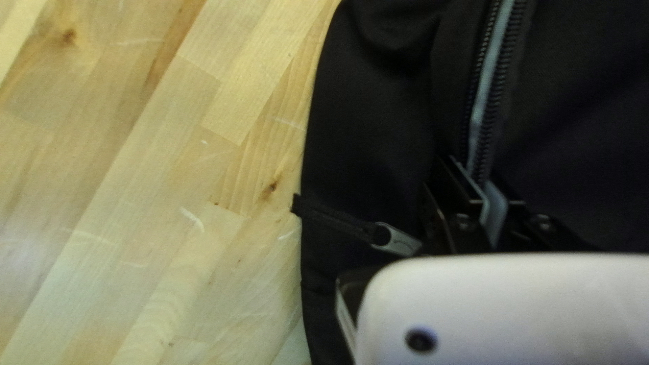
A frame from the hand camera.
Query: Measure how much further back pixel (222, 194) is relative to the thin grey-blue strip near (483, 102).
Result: Close to 9.0 centimetres.
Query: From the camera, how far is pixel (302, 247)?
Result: 25.3 centimetres.
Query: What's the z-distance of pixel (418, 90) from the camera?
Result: I'd say 19.4 centimetres.
